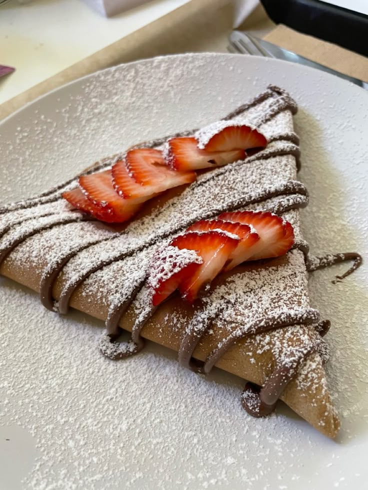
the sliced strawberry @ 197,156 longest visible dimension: 4 cm
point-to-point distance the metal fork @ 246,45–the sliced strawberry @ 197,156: 14 cm
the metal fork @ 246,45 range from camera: 46 cm
